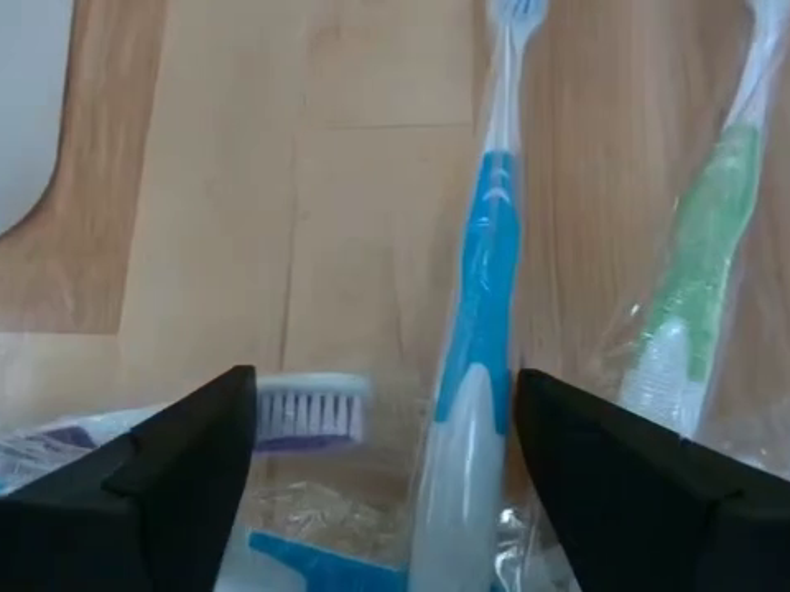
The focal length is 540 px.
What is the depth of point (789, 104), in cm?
12.1
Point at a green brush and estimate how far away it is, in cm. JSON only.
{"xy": [701, 262], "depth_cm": 11.6}
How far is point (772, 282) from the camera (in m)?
0.113
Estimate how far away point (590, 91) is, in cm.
13.0
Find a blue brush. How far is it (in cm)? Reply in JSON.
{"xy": [484, 313], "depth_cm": 11.3}
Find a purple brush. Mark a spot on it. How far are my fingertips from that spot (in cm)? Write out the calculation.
Where the fingertips would meet: pixel (389, 388), depth ≈ 10.9 cm
Purple brush: pixel (297, 408), depth ≈ 11.9 cm
Ahead = object depth − fingertip depth = 11.9 − 10.9 = 1.0 cm
Right of the fingertips ≈ -2.0 cm
Down from the fingertips ≈ 0.6 cm
Straight-line distance = √(ahead² + right² + down²) = √(1.0² + (-2.0)² + 0.6²) = 2.3 cm
